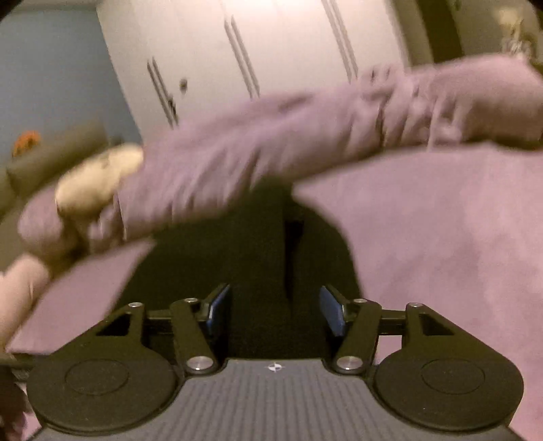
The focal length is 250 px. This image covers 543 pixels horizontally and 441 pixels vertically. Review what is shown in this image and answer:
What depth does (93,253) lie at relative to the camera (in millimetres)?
599

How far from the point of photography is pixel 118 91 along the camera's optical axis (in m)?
1.875

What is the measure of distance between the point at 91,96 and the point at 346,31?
2.213m

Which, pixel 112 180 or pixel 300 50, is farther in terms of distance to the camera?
pixel 300 50

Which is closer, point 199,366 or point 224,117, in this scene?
point 199,366

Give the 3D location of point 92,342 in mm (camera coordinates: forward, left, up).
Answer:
(53, 53, -33)

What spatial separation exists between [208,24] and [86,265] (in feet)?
6.735

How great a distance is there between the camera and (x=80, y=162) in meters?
1.250

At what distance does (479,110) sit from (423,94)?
0.141 metres

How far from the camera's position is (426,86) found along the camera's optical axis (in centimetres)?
42.6

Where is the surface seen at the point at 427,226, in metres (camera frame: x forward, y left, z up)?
(0.265, -0.181, 0.002)

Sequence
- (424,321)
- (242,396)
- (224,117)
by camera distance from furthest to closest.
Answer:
1. (224,117)
2. (424,321)
3. (242,396)

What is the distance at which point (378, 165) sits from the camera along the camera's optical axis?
1.470 ft

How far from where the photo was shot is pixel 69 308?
39.3 cm

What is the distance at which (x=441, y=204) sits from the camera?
28.6 centimetres

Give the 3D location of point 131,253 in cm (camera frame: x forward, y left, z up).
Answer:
(51.9, 34.0, -5.8)

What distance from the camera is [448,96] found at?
375mm

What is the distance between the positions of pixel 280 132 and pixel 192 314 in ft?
1.492

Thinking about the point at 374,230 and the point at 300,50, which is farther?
the point at 300,50

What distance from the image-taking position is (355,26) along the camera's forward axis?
141.3 centimetres

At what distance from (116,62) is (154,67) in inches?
20.38

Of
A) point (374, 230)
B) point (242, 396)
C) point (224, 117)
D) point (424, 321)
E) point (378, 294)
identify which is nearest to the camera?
point (242, 396)

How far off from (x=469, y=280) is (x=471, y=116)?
37.2 centimetres
